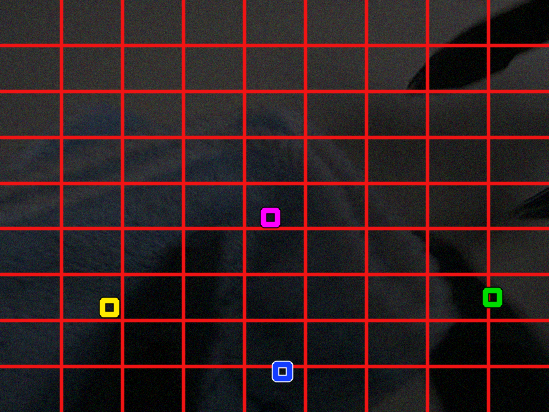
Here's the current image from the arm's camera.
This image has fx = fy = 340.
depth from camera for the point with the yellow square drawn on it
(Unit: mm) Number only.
82
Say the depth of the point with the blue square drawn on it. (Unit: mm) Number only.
78
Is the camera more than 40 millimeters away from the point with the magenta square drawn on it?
yes
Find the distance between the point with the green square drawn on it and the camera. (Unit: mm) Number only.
63
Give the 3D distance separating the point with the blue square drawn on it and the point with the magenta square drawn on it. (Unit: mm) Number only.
41
